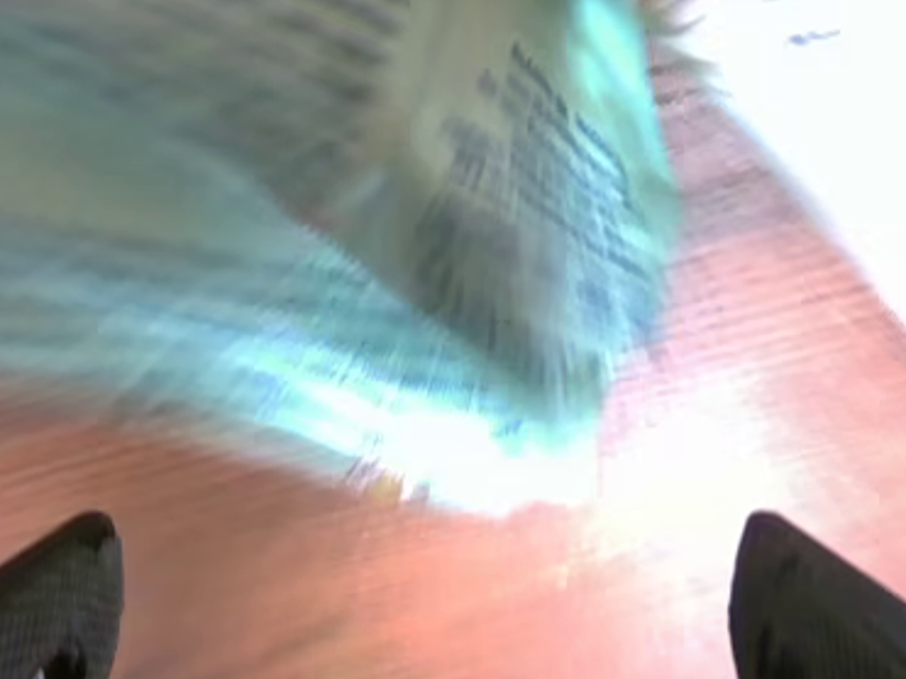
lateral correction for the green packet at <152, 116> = Left
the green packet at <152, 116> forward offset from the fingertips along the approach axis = 0.021 m
